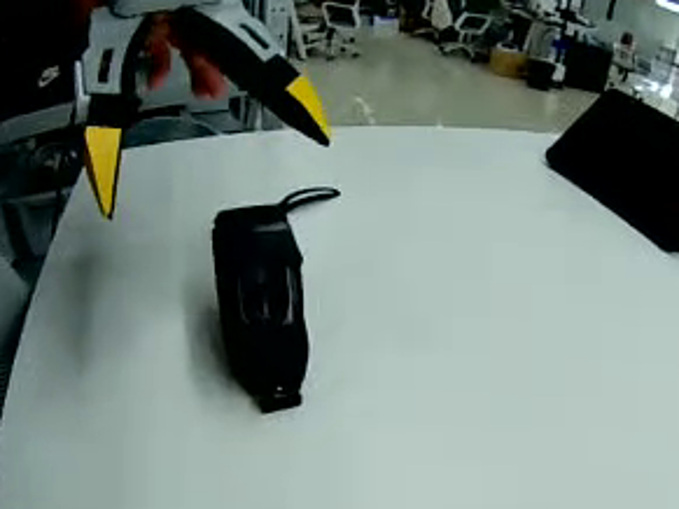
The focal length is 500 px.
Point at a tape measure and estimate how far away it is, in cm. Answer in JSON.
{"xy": [260, 302], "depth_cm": 24.5}
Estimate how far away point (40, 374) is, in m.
0.259
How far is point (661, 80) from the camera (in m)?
4.392
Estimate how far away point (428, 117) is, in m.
2.919
